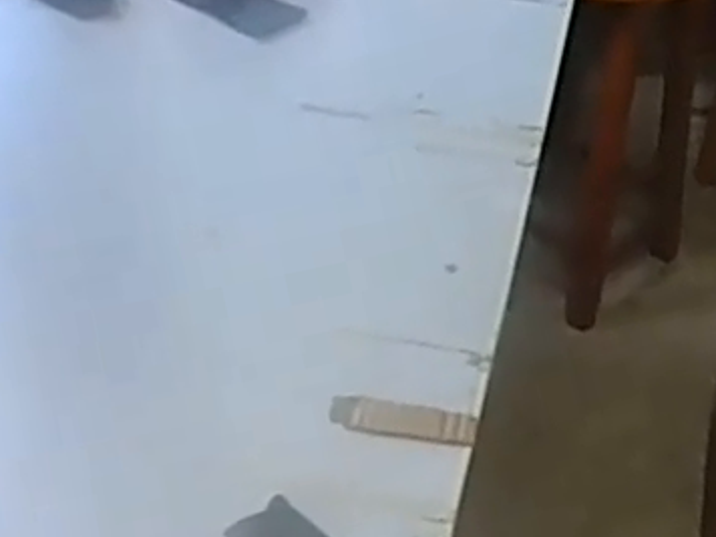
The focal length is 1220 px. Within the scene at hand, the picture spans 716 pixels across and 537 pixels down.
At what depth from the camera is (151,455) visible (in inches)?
24.61

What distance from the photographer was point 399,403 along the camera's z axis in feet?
2.181

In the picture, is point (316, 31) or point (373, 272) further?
point (316, 31)

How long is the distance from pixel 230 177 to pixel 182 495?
11.40 inches

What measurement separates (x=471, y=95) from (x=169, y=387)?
0.377 m

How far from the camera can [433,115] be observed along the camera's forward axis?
0.907 metres

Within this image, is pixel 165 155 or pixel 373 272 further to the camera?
pixel 165 155

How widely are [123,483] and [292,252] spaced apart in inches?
8.28

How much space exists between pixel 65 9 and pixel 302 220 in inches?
13.51

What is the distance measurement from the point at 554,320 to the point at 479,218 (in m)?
1.166

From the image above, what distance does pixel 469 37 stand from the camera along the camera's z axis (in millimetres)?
994

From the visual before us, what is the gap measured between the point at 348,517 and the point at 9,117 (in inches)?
18.34

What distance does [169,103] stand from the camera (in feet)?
3.024

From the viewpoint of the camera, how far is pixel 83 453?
0.624 m

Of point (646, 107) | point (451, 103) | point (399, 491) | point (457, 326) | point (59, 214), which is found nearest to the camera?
point (399, 491)

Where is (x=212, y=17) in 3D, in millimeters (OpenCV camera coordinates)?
(-117, -204, 1013)

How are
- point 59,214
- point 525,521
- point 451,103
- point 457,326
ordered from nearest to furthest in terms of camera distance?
1. point 457,326
2. point 59,214
3. point 451,103
4. point 525,521

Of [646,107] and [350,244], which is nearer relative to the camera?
[350,244]

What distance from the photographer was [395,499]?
61.3 cm

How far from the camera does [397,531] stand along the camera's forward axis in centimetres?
59.6

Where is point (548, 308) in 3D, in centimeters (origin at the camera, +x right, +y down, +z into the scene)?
(30.4, 6.4, 194.2)

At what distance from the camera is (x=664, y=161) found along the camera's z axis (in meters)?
1.983

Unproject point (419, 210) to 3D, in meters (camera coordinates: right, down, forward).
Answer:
(0.041, -0.039, 0.812)
